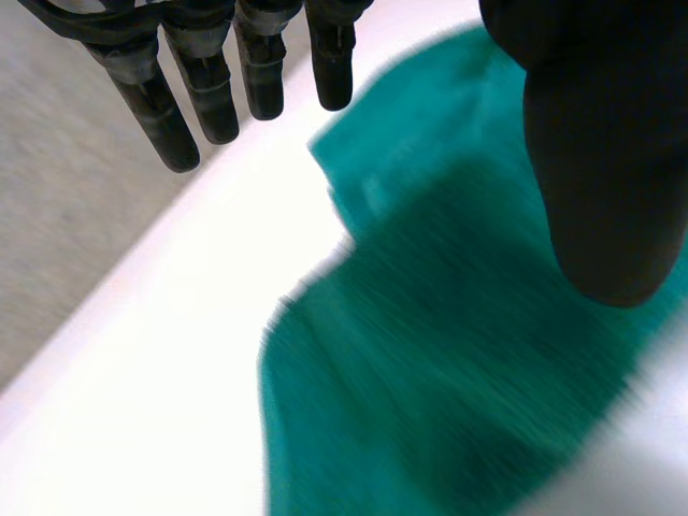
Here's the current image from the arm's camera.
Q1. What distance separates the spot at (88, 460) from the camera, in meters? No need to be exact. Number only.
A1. 0.36

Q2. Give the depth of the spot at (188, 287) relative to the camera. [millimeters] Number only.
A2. 451

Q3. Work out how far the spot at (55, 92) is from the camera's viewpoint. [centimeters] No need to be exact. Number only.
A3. 58

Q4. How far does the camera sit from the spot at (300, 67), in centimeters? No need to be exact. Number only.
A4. 76

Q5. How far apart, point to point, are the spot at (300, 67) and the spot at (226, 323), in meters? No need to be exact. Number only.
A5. 0.57

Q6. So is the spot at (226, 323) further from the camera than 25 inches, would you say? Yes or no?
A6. No

